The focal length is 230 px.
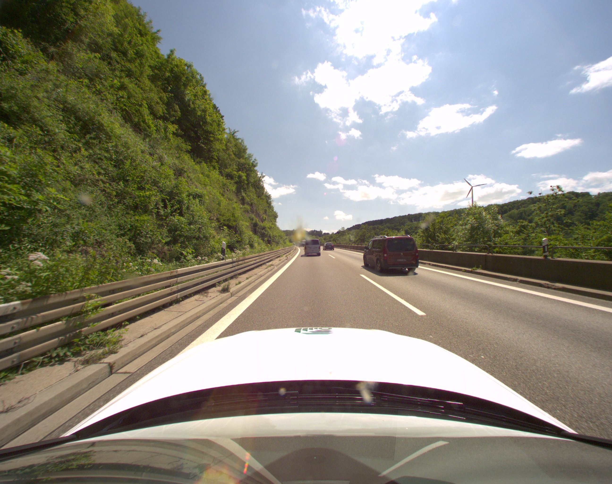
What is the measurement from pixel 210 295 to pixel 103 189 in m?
4.07

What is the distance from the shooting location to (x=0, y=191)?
359cm

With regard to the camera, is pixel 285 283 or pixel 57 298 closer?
pixel 57 298

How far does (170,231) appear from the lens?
9511 millimetres

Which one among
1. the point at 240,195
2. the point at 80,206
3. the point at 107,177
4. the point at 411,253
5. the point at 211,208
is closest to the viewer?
the point at 80,206

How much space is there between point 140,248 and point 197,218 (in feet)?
11.1

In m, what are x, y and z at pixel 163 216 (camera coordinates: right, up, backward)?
(-5.95, 0.97, -9.26)

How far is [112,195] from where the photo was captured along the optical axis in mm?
7766

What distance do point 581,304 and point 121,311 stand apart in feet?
30.7

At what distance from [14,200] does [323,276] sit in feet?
28.5

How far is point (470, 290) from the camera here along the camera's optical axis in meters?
6.91

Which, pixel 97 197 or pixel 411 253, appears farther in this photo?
pixel 411 253

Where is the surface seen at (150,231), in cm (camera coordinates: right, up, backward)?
(-549, 32, -789)

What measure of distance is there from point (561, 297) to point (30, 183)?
12417mm

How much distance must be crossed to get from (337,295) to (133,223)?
6.85 m

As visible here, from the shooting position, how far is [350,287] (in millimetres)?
7747

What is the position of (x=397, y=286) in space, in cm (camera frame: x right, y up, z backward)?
(294, -153, -771)

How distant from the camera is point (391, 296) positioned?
20.9 feet

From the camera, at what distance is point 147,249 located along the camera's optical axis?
816 cm

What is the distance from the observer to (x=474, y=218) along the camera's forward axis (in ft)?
64.3

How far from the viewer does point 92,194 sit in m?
6.01

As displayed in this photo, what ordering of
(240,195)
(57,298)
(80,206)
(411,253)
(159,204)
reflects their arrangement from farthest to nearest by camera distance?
1. (240,195)
2. (159,204)
3. (411,253)
4. (80,206)
5. (57,298)
